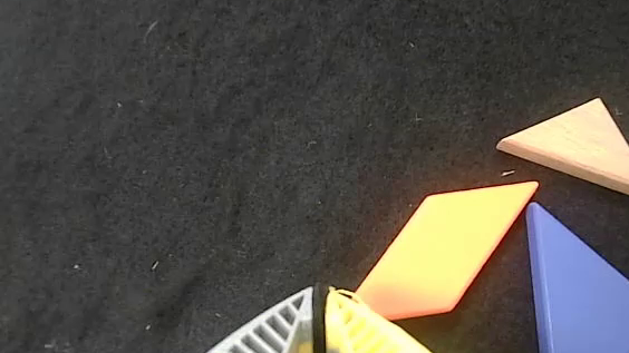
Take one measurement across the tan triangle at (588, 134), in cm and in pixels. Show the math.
Actual size ≈ 2.5 cm
Edges: (574, 176), (600, 100)
Apparent size = √((600 - 574)² + (176 - 100)²) = 80 px
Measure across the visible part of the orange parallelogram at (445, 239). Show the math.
Actual size ≈ 2.5 cm
Edges: (412, 215), (482, 266)
Apparent size = √((482 - 412)² + (266 - 215)²) = 87 px
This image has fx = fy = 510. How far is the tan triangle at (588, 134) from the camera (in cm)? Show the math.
Depth = focal length · actual size / apparent size = 510 · 2.5 / 80 = 15.9 cm
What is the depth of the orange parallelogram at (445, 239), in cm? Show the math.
Depth = focal length · actual size / apparent size = 510 · 2.5 / 87 = 14.7 cm
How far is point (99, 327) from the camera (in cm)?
15.6
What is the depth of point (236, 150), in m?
0.167
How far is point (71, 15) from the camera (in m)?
0.181
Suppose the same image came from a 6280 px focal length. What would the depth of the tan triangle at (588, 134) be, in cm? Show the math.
Depth = focal length · actual size / apparent size = 6280 · 2.5 / 80 = 196.2 cm
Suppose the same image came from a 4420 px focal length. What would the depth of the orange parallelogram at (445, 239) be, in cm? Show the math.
Depth = focal length · actual size / apparent size = 4420 · 2.5 / 87 = 127.0 cm
